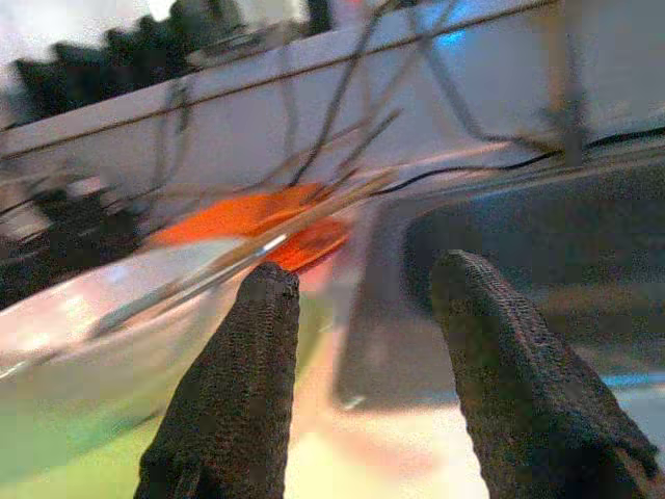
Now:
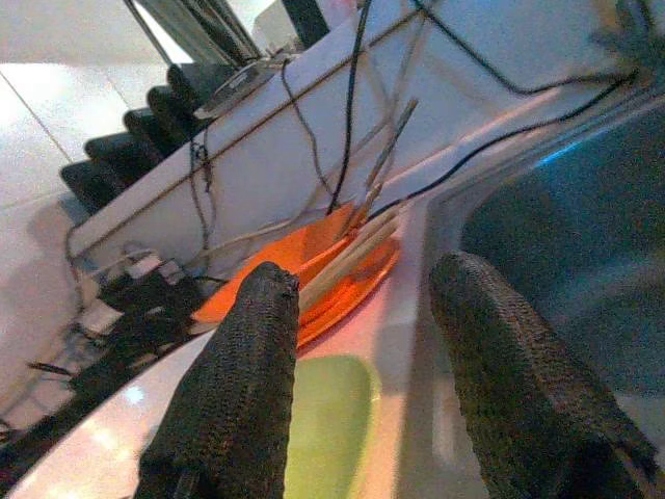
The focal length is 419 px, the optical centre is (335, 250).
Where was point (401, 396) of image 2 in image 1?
[342, 332]
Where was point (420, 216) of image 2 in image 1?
[371, 211]
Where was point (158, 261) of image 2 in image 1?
[100, 186]
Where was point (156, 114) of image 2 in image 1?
[142, 42]
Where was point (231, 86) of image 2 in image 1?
[232, 43]
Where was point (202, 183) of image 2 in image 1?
[174, 124]
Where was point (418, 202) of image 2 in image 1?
[372, 200]
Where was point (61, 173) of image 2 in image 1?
[17, 64]
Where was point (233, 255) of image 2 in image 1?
[181, 202]
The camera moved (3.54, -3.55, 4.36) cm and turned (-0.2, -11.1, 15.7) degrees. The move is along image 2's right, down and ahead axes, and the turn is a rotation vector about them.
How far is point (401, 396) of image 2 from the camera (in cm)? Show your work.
Same point in image 1: (342, 332)
Lens distortion: small
With the camera's turn undone = (342, 332) rotated by (0.2, 11.1, -15.7) degrees = (446, 316)
Parallax in y = 316 - 396 = -80 px
Pixels from centre = 316 - 250 = 66 px
Depth = (focal length * move down - pixels from centre * move ahead) / parallax = (419 * (-3.55) - 66 * 4.36) / (-80) = (-1487.45 - 287.76) / (-80) = -1775.21 / (-80) = 22.2 cm
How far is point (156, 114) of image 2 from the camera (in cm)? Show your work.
Same point in image 1: (142, 42)
Lens distortion: small
With the camera's turn undone = (142, 42) rotated by (0.2, 11.1, -15.7) degrees = (188, 101)
Parallax in x = 188 - 156 = 32 px
Pixels from centre = 188 - 335 = -147 px
Depth = (focal length * move right - pixels from centre * move ahead) / parallax = (419 * 3.54 - (-147) * 4.36) / 32 = (1483.26 - (-640.92)) / 32 = 2124.18 / 32 = 66.4 cm
